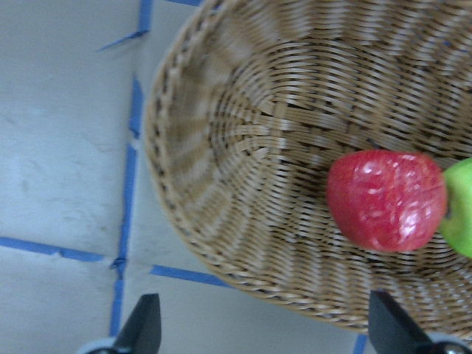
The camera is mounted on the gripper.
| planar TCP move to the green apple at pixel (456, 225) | right by 15.0 cm, up by 1.4 cm |
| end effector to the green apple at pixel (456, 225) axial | 9.3 cm |
